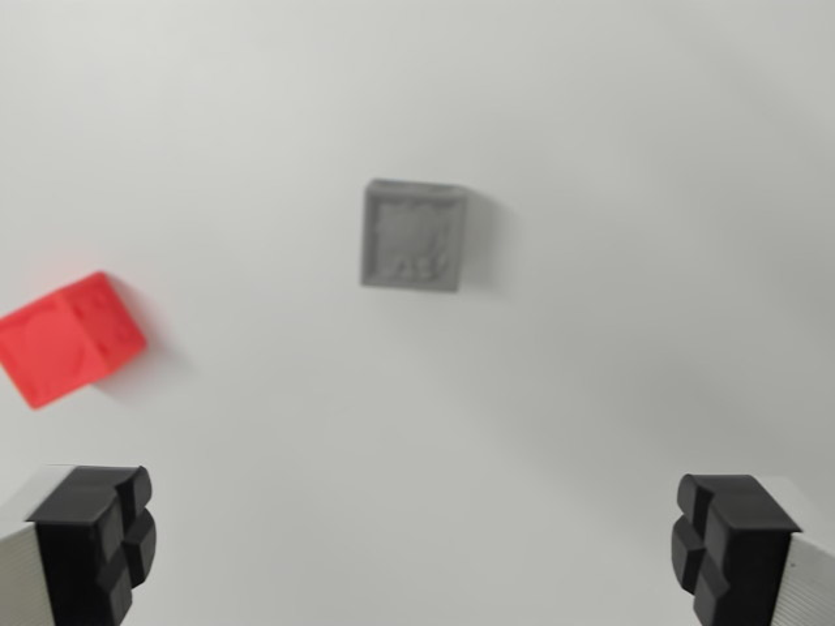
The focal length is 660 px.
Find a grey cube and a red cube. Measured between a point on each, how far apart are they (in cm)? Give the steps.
Grey cube: at (412, 241), depth ≈ 35.5 cm
Red cube: at (68, 339), depth ≈ 37.3 cm
Difference in the image plane ≈ 20.1 cm
Depth difference = 37.3 - 35.5 = 1.8 cm
Distance = sqrt(difference in the image plane^2 + depth difference^2) = sqrt(20.1^2 + 1.8^2) = 20.2 cm
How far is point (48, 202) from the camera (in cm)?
39.8
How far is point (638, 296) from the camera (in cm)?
41.5
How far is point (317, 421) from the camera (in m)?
0.437
